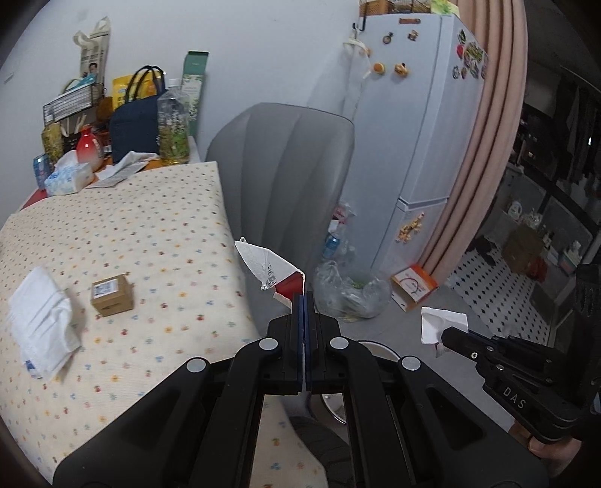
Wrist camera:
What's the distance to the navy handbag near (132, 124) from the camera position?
45.6cm
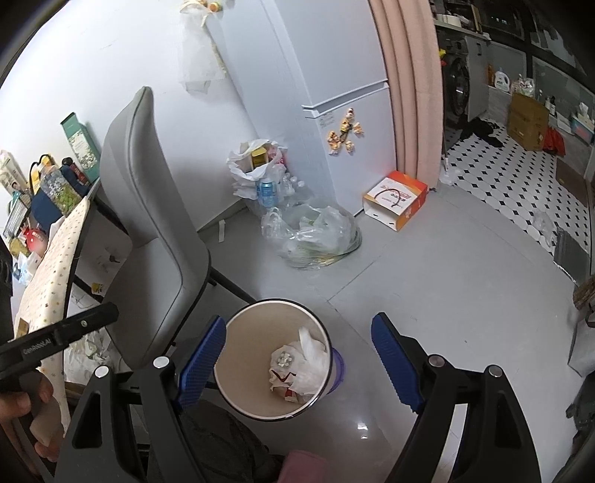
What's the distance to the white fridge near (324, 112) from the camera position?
65.1cm
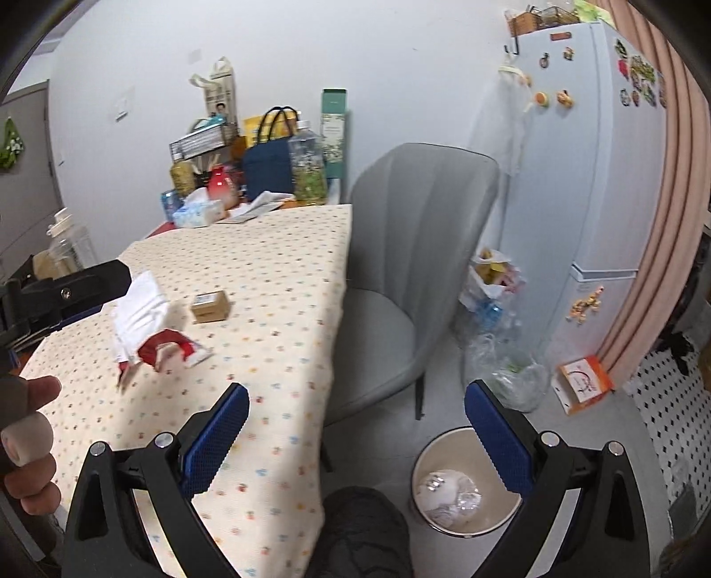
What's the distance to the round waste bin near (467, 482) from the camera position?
58.0cm
